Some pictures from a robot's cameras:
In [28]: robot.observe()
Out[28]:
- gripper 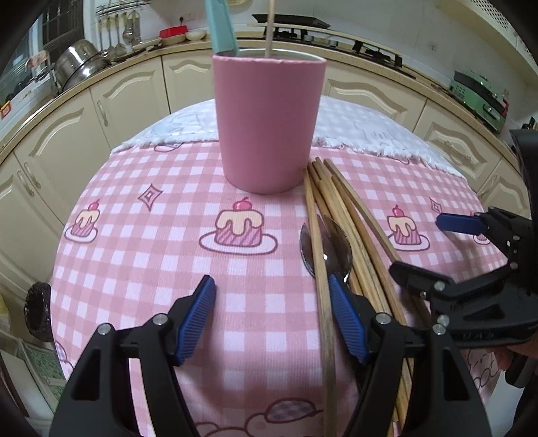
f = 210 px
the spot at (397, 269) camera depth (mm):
127
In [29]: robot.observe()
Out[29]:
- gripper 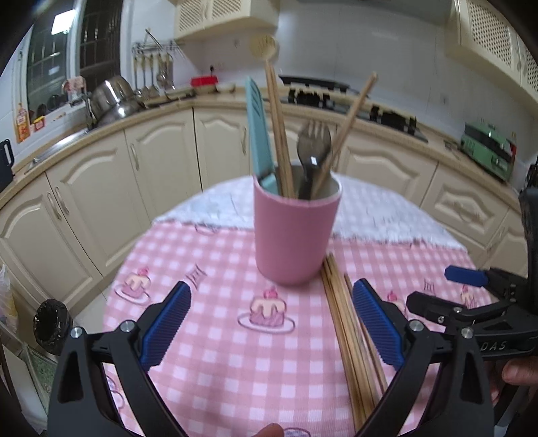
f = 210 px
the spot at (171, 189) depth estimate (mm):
1111
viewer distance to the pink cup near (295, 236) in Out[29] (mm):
174
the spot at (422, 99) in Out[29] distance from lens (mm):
777
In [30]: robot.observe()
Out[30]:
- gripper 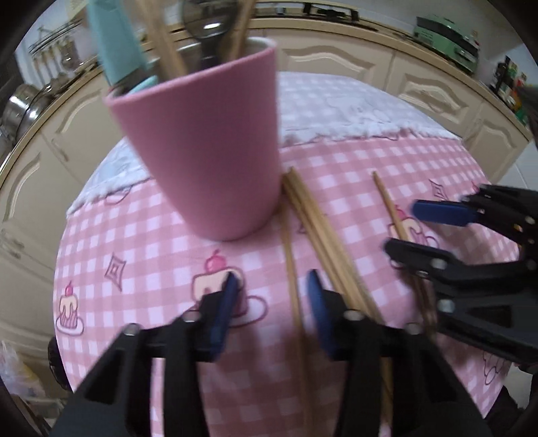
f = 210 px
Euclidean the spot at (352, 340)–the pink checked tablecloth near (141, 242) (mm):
156
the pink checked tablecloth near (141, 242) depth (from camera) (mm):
140
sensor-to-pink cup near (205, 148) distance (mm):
72
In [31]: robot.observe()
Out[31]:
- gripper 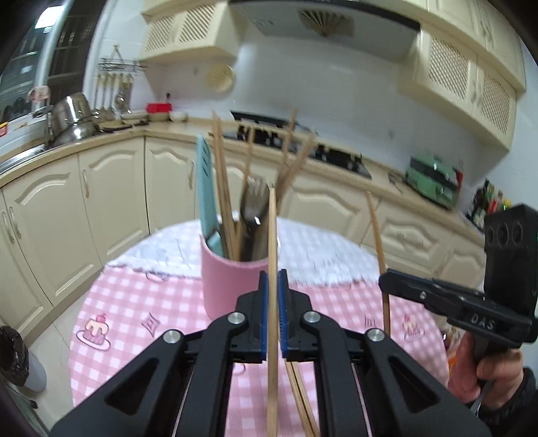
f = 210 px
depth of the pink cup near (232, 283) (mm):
180
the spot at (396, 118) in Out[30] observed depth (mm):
211
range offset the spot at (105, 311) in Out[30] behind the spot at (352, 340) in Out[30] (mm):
47
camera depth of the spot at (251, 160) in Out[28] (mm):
147
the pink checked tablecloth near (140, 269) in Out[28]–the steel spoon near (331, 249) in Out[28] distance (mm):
135
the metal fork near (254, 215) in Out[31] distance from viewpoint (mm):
224
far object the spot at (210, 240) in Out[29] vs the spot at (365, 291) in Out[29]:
spot at (210, 240) in Out[29]
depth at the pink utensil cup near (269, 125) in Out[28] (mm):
123
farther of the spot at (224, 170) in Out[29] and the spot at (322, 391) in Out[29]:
spot at (224, 170) in Out[29]
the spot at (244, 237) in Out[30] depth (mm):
141
